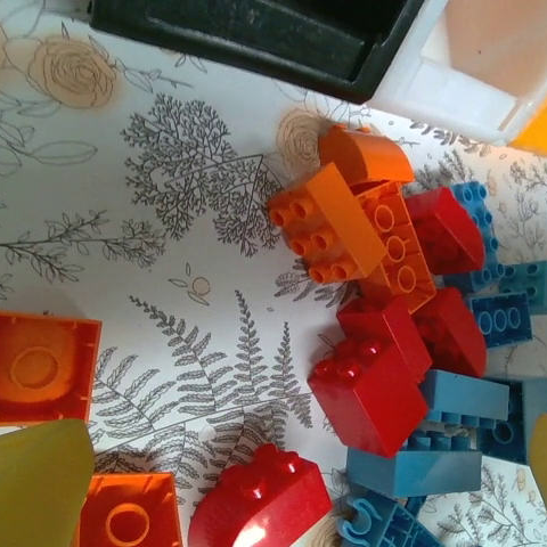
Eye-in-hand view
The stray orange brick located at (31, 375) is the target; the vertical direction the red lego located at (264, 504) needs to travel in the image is up.
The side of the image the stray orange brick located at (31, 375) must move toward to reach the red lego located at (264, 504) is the right.
